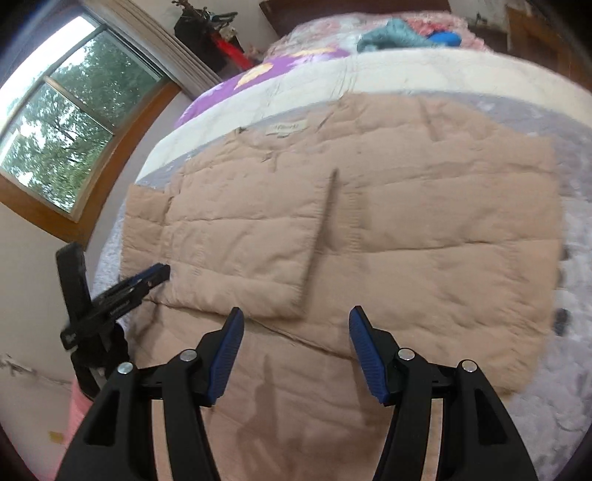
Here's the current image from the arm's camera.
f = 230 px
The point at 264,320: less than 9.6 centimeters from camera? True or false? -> false
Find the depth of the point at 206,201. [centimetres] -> 28.4
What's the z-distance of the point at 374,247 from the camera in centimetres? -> 15.9
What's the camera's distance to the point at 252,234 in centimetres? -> 21.5
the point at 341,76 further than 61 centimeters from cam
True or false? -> false
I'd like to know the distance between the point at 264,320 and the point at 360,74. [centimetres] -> 37.8
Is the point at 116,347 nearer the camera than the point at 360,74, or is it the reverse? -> point at 116,347
